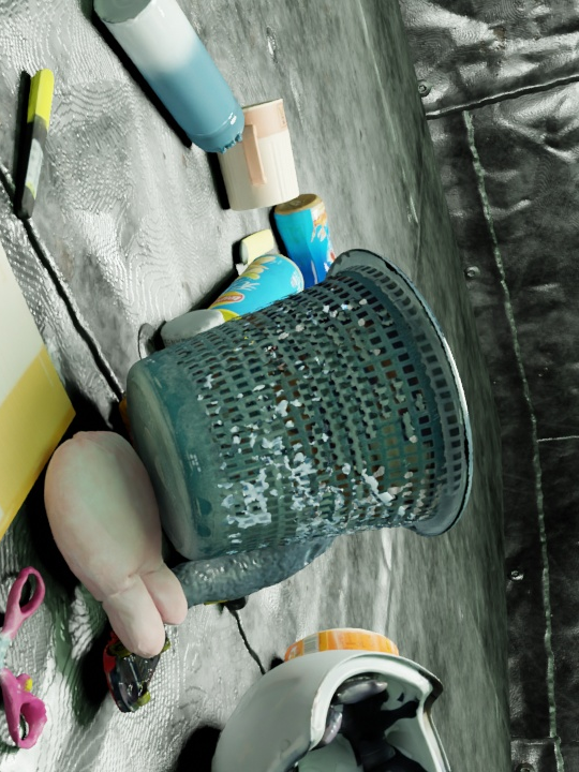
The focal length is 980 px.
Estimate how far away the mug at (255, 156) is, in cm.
106.5
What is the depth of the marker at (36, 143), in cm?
70.4
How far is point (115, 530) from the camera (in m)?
0.658
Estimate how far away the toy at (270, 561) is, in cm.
87.6
